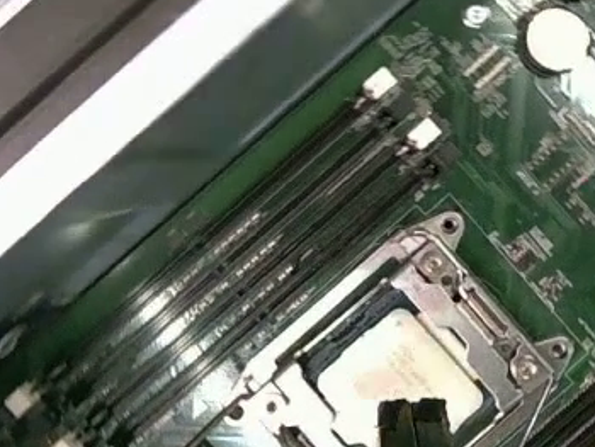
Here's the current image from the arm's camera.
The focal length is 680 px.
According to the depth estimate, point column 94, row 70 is 7.4 cm from the camera.
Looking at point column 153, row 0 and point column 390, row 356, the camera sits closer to point column 153, row 0.
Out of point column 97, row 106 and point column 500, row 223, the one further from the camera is point column 500, row 223.
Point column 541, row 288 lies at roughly 22.2 cm from the camera.
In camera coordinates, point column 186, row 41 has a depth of 7.3 cm.
